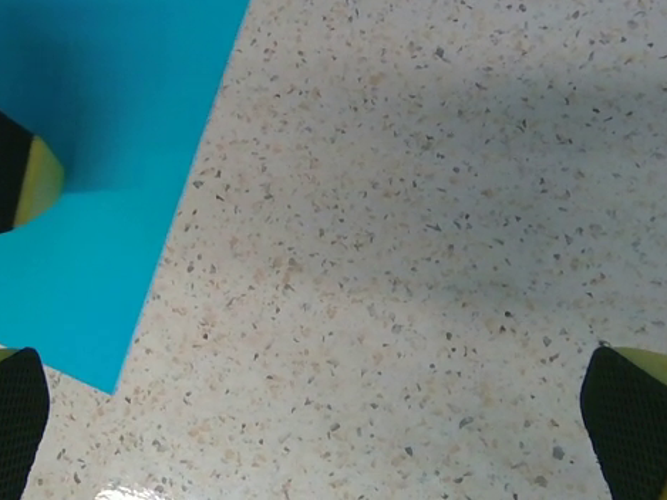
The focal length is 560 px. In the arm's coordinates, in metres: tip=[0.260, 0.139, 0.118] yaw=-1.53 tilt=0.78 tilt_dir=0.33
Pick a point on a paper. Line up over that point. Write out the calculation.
Paper: pixel (98, 43)
Going straight down, the gripper lands at: (396, 353)
Offset right in the picture: about -0.133 m
Offset up in the picture: about 0.140 m
Picture right, in the arm's axes = (cos(yaw), sin(yaw)) = (cos(-1.53), sin(-1.53)) = (0.041, -0.999)
Picture up, in the arm's axes = (-sin(yaw), cos(yaw)) = (0.999, 0.041)
Move = offset right * picture right + offset up * picture up = -0.133 * (0.041, -0.999) + 0.140 * (0.999, 0.041) = (0.134, 0.139) m
Target = tip + move = (0.260, 0.139) + (0.134, 0.139) = (0.394, 0.278) m
Distance to move = sqrt(0.134^2 + 0.139^2) = 0.193 m
Lined up to begin with (within 0.02 m)? 0.193 >= 0.02, so no
